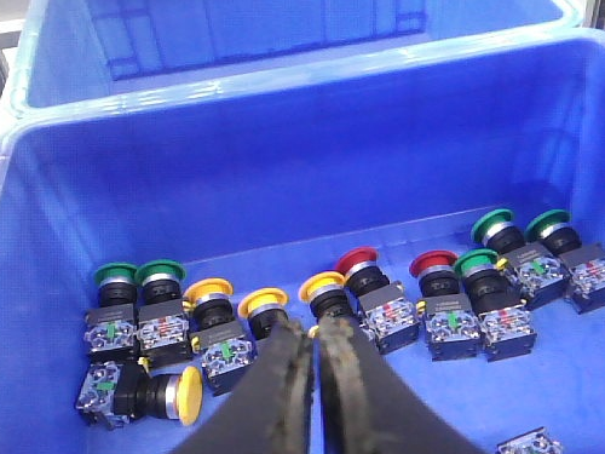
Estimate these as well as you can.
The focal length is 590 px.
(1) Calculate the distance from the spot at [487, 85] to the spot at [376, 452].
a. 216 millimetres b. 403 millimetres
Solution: b
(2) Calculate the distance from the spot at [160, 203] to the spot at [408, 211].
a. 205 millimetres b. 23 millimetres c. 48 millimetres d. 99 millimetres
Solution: a
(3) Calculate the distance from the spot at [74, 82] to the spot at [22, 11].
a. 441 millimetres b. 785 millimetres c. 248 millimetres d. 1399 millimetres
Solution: a
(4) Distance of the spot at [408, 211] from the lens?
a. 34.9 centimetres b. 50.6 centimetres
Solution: b
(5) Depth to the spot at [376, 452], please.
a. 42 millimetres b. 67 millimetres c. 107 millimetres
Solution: b
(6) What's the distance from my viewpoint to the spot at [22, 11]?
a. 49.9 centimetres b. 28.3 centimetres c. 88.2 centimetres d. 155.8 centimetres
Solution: c
